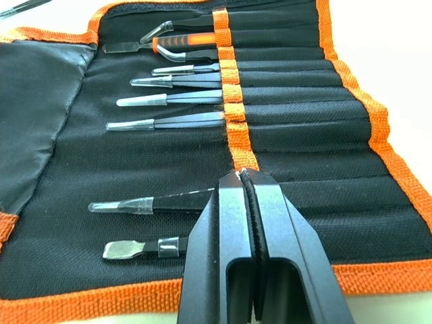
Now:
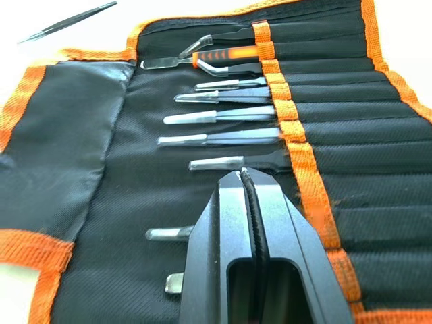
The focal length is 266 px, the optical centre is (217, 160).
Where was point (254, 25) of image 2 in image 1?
[214, 12]
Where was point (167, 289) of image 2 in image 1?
[104, 256]
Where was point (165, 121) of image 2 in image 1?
[118, 104]
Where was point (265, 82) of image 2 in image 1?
[218, 68]
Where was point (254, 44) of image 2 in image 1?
[213, 31]
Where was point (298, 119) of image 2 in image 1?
[241, 101]
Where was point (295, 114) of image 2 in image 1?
[239, 97]
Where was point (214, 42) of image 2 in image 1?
[174, 28]
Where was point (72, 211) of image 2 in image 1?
[19, 186]
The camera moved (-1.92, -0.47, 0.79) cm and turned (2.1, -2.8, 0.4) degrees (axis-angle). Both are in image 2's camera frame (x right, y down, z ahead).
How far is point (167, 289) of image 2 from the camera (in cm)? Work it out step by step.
Match in image 1: (104, 256)
Lens distortion: small
Without the rotation = (104, 256) rotated by (-2.1, 2.8, -0.4) degrees = (118, 266)
Shift in x = 118 - 167 = -49 px
Pixels from centre = 118 - 217 = -99 px
Depth = (focal length × move right - pixels from centre × move ahead) / shift = (266 × (-1.92) - (-99) × 0.79) / (-49) = (-510.72 - (-78.21)) / (-49) = -432.51 / (-49) = 8.8 cm
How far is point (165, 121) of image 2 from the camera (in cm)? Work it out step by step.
Match in image 1: (118, 104)
Lens distortion: small
Without the rotation = (118, 104) rotated by (-2.1, 2.8, -0.4) degrees = (133, 116)
Shift in x = 133 - 165 = -32 px
Pixels from centre = 133 - 217 = -84 px
Depth = (focal length × move right - pixels from centre × move ahead) / shift = (266 × (-1.92) - (-84) × 0.79) / (-32) = (-510.72 - (-66.36)) / (-32) = -444.36 / (-32) = 13.9 cm
